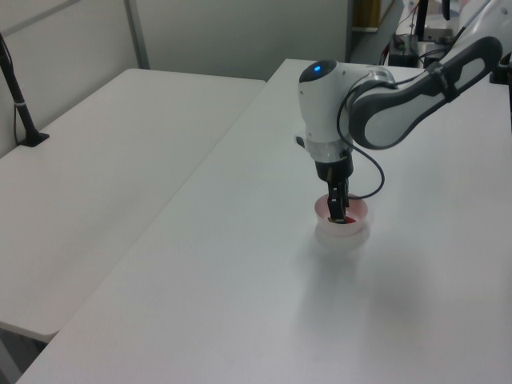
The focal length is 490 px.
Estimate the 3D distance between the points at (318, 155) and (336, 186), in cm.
8.3
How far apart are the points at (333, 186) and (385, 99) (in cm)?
24.3
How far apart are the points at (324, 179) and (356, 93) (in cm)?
20.2
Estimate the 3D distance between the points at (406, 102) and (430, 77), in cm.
5.1
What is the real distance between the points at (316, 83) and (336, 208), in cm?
26.6
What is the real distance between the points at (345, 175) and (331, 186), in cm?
3.5
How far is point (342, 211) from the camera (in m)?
0.975
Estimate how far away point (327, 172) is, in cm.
95.6
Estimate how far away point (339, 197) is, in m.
0.994
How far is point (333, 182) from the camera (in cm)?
96.7
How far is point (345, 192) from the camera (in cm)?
99.5
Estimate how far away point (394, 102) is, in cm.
77.3
